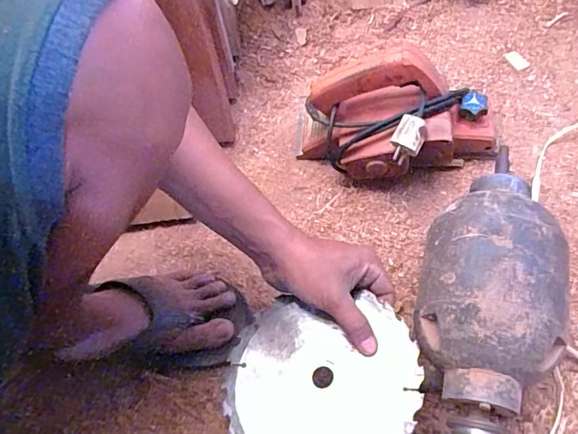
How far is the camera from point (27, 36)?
23.0 centimetres

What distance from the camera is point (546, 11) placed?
2.671 ft

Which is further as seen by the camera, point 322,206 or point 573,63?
point 573,63

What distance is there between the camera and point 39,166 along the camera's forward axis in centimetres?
27.0

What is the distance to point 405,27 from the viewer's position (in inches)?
32.62

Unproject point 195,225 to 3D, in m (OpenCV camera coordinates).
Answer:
(-0.125, 0.011, 0.720)

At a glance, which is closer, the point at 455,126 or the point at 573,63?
the point at 455,126

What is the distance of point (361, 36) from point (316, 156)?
0.284 metres

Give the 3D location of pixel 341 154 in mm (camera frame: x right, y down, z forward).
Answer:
(75, -84, 645)

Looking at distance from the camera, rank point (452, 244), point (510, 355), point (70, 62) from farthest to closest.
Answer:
1. point (452, 244)
2. point (510, 355)
3. point (70, 62)

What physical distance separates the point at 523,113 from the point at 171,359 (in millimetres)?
603

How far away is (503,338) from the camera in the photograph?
1.205 ft

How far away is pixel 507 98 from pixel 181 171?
540 mm

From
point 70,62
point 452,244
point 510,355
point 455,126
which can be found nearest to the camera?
point 70,62

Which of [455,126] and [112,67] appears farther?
[455,126]

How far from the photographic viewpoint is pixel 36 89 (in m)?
0.240

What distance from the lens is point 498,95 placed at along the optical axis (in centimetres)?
73.0

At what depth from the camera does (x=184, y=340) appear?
0.600 meters

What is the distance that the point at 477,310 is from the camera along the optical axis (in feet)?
1.238

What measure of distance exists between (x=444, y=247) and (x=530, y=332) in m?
0.103

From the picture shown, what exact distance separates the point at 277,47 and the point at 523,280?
2.014 ft

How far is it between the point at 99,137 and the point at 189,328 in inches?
14.35

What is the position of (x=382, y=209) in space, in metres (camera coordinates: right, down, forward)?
(0.130, -0.011, 0.652)
